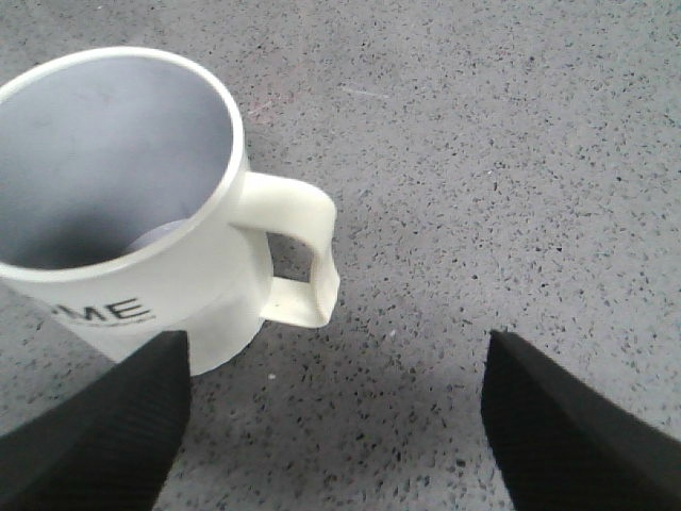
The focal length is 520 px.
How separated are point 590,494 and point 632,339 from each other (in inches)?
6.82

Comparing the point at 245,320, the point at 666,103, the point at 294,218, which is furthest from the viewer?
the point at 666,103

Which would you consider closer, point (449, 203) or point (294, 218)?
point (294, 218)

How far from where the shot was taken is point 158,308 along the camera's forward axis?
150mm

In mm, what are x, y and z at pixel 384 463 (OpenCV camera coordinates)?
(18, 81, 194)

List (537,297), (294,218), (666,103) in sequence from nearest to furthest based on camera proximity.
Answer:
(294,218) < (537,297) < (666,103)

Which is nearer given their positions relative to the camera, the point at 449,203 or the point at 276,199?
the point at 276,199

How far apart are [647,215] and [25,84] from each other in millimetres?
259

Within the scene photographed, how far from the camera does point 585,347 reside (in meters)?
0.216

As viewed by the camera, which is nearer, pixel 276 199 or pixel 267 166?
pixel 276 199

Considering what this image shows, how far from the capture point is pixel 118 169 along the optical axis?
202 millimetres

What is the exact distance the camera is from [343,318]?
224 mm

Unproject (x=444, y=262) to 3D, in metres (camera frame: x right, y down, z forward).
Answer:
(0.049, 0.009, 0.237)

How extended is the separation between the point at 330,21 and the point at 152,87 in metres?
0.179

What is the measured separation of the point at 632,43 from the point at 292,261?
239 mm

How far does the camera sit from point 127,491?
0.081 m

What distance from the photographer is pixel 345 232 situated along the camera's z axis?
247 mm

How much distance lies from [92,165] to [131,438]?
0.452 feet

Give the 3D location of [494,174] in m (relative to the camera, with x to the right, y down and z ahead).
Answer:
(0.078, -0.034, 0.262)

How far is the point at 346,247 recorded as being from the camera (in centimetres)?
24.3

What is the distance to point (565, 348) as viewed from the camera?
0.216m

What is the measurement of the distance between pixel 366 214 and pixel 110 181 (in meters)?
0.113

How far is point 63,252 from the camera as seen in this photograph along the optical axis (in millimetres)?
192
